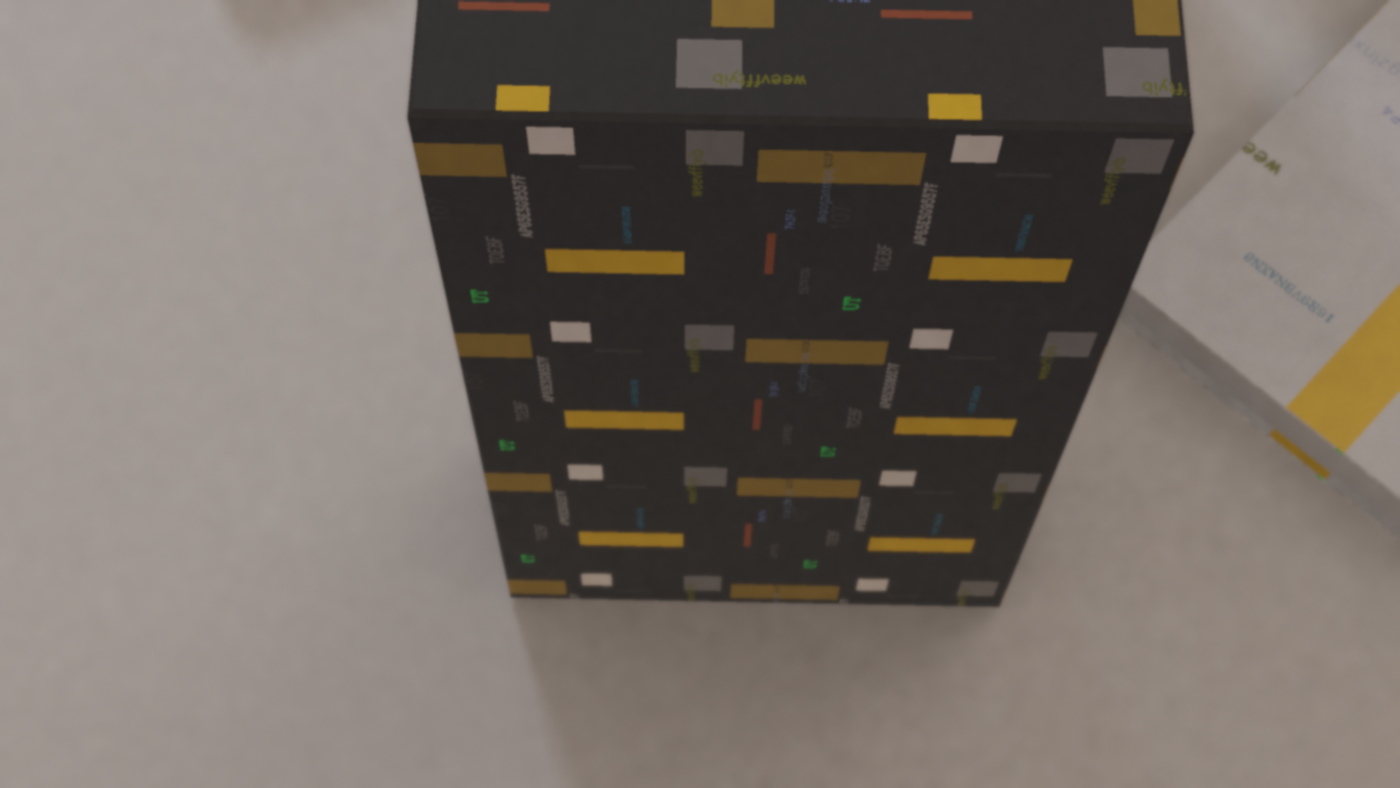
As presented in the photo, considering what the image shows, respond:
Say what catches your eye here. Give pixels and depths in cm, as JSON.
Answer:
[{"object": "box", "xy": [786, 277], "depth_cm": 28.9}]

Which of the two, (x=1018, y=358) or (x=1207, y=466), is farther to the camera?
(x=1207, y=466)

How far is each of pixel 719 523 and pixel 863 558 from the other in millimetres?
31

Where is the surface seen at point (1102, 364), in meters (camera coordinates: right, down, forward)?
(0.082, -0.006, 0.433)

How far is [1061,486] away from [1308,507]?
49 mm

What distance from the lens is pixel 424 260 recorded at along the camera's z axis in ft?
1.449

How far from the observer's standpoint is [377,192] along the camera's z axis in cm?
44.8

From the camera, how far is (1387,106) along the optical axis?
0.443 m

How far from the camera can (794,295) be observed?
0.965ft

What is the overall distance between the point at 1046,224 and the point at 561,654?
0.542 ft

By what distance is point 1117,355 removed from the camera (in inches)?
17.08

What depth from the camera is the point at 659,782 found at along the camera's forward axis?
0.395 meters

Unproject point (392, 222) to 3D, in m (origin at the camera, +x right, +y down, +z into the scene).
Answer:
(-0.064, -0.036, 0.445)

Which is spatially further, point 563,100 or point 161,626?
point 161,626

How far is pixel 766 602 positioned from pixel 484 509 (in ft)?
0.192

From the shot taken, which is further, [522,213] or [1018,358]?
[1018,358]

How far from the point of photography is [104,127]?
1.492 ft

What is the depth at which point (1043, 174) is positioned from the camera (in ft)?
0.865
